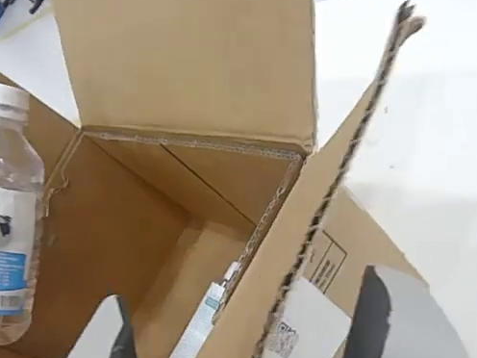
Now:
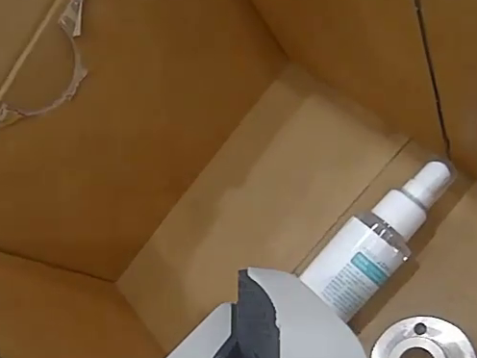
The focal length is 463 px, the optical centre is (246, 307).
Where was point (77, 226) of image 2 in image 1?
[62, 335]
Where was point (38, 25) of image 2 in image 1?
hidden
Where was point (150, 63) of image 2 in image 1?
[96, 228]
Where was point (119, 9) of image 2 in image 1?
[72, 202]
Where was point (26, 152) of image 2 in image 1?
hidden
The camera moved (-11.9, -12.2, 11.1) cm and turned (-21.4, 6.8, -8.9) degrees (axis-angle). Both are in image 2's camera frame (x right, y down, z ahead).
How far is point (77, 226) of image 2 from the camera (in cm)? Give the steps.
Same point in image 1: (62, 335)
Lens distortion: small
With the camera's turn undone = (62, 335) rotated by (21.4, -6.8, 8.9) degrees = (-8, 116)
Disparity in y = 116 - 226 = -110 px
Pixels from centre = 116 - 307 = -191 px
Depth = (focal length * move down - pixels from centre * move ahead) / disparity = (463 * (-12.2) - (-191) * 11.1) / (-110) = (-5648.6 - (-2120.1)) / (-110) = -3528.5 / (-110) = 32.1 cm
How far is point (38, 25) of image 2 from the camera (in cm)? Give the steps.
Same point in image 1: hidden, so can't triangulate
Depth by eye ~ 22.5 cm
